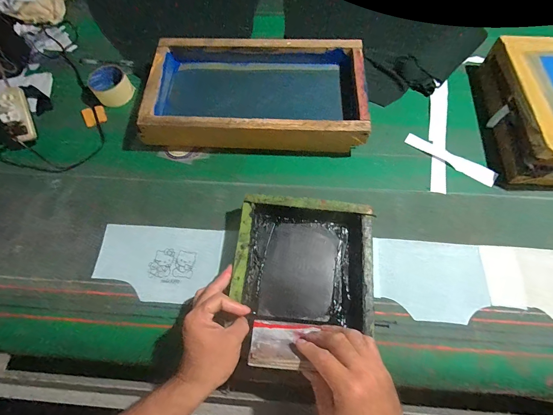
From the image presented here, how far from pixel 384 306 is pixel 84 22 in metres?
1.122

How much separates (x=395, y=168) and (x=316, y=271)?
1.002ft

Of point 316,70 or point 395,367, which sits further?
point 316,70

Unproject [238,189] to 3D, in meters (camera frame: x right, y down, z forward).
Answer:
(-0.075, -0.035, 0.589)

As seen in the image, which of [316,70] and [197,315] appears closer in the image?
[197,315]

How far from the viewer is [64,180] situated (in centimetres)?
61.8

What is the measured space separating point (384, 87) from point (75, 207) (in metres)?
0.730

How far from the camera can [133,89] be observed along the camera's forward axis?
72.8cm

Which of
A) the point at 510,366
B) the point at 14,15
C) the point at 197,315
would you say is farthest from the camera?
the point at 14,15

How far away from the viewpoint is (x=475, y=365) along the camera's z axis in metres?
0.468

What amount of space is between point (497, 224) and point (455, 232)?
0.073 m

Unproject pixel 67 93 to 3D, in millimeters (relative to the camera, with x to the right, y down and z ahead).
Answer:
(-542, -297, 767)

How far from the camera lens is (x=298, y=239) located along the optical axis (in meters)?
0.540

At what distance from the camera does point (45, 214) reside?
59.1cm

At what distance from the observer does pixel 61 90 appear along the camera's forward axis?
2.514 ft

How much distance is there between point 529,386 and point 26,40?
4.448 ft

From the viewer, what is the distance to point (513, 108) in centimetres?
58.9

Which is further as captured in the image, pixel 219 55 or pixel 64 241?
pixel 219 55

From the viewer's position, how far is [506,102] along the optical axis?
23.86 inches

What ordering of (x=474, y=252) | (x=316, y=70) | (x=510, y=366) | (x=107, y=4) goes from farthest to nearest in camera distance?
(x=107, y=4) > (x=316, y=70) > (x=474, y=252) > (x=510, y=366)

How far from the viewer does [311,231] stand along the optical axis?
1.789ft

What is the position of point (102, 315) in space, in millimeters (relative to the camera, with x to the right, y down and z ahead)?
(-302, 188, 513)

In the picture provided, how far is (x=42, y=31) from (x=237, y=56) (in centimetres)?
62.7
